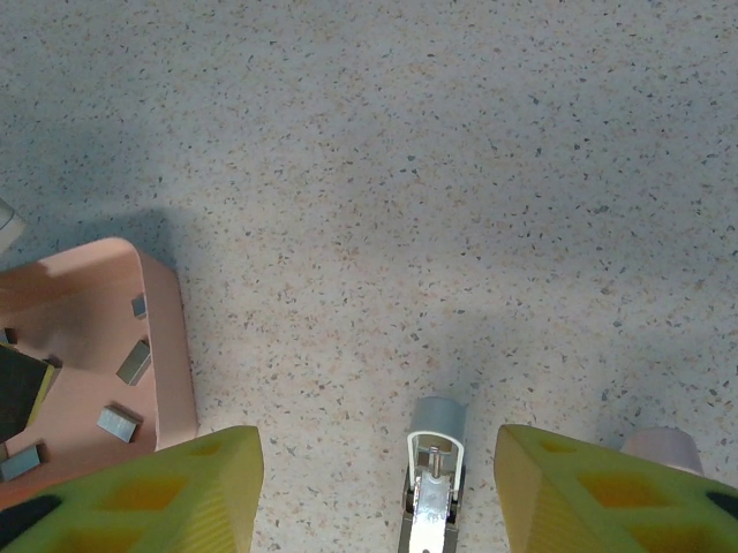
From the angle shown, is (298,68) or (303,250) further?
(298,68)

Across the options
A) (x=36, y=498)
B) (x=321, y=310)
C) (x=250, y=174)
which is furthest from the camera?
(x=250, y=174)

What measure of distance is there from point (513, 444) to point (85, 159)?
352mm

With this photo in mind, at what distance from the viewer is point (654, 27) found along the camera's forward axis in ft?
0.83

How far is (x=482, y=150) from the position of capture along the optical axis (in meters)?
0.26

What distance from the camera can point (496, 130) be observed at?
0.26 metres

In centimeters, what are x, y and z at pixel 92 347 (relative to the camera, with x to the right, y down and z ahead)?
(-17.7, 4.2, 28.5)

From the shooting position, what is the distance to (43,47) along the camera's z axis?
35.4cm

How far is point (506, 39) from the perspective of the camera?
271mm

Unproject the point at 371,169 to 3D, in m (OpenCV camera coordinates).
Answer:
(0.001, -0.067, 0.272)

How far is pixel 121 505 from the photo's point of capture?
6.8cm

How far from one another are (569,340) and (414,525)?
118mm

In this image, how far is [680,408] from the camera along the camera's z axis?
0.698 feet

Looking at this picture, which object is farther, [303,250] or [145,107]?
[145,107]

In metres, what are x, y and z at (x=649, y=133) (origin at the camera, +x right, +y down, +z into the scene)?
(0.151, -0.080, 0.242)

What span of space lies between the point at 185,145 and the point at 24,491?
0.24 meters

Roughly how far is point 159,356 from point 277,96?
180 mm

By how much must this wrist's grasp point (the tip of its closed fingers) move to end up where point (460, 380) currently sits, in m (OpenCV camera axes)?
(0.046, 0.018, 0.143)

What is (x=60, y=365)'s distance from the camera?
0.941ft

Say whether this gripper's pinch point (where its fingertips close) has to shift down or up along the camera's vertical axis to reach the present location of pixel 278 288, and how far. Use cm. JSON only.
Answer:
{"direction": "up", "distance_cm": 3.0}

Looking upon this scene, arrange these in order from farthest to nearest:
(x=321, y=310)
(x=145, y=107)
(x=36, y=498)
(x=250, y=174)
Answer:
(x=145, y=107), (x=250, y=174), (x=321, y=310), (x=36, y=498)

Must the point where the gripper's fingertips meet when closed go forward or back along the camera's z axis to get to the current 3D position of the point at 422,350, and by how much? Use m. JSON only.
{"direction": "forward", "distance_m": 0.151}

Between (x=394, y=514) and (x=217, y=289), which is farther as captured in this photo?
(x=217, y=289)

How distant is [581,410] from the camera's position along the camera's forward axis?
0.22 m

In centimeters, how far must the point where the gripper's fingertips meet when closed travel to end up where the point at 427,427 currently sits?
8.0

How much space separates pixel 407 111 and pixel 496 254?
0.10 meters

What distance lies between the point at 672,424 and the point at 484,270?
0.12m
